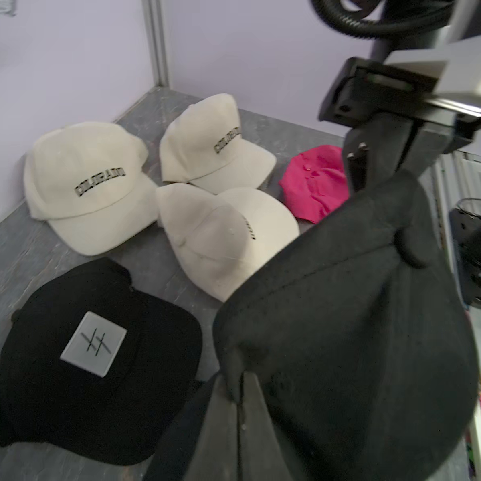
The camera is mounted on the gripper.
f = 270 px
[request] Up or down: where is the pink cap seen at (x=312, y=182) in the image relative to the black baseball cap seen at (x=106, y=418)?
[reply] up
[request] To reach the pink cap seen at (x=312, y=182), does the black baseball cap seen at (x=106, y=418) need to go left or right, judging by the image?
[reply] right
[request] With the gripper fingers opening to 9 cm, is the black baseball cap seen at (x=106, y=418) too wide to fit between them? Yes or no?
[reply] yes
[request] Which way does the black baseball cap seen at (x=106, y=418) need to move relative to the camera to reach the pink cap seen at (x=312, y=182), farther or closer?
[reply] farther
